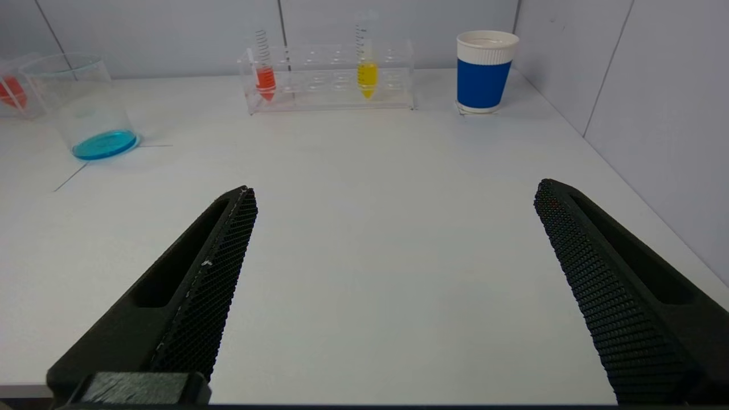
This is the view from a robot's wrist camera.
does the camera sit more than 0.3 metres from point (466, 26)
Return a boolean.
True
Checking: how far is point (255, 374) from my camera right now?
0.223 metres.
which is deeper point (634, 327) or point (219, 117)
Point (219, 117).
For this photo, is point (257, 124) or point (116, 274) closer to the camera?
Point (116, 274).
Checking: how far is point (269, 310) from my camera right now?
0.261 metres.
I want to know how far point (634, 327) is from point (466, 26).
0.664 metres.
How far does point (116, 274) sit from point (269, 310)?
0.135 metres.
